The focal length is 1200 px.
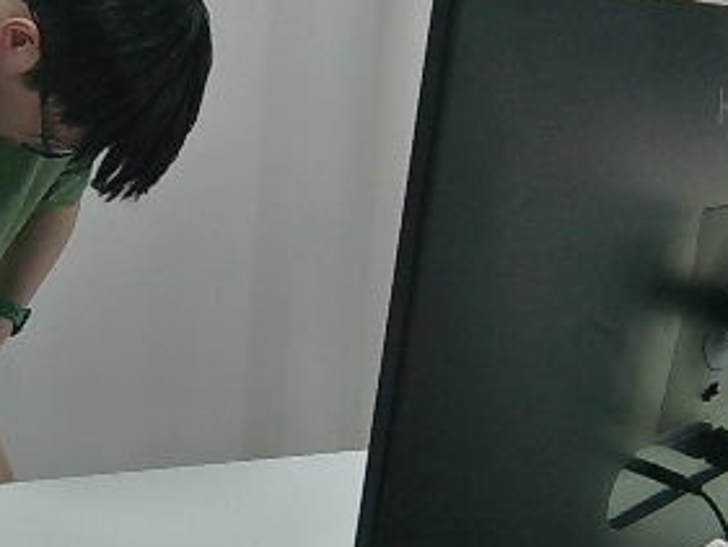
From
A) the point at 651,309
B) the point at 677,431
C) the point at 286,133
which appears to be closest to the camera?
the point at 651,309

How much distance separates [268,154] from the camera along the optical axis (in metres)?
2.43

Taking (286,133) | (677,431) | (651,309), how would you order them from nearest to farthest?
(651,309) → (677,431) → (286,133)

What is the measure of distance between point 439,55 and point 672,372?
268 millimetres

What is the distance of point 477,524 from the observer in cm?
52.8

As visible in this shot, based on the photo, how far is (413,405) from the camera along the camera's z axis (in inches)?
18.57

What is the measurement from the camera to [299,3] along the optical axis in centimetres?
234.5

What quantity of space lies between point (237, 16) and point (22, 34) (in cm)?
127.1

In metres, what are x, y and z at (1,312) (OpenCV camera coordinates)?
(-0.461, 0.049, 1.493)

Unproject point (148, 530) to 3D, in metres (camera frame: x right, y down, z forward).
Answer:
(-0.179, 0.214, 0.988)

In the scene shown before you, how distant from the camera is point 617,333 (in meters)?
0.57

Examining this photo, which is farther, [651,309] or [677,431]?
[677,431]

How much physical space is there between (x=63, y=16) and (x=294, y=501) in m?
0.49

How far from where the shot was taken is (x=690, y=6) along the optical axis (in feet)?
1.85

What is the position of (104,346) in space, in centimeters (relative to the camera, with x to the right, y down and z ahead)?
(-51.8, 14.5, 236.5)

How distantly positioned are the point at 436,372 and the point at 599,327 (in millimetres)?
116

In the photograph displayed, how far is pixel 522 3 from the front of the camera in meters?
0.46

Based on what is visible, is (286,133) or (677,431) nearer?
(677,431)

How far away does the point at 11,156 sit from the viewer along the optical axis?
1.27 meters

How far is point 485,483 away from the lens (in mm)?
524

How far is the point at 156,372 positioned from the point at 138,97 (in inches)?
54.78

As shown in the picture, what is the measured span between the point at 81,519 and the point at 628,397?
1.827 ft
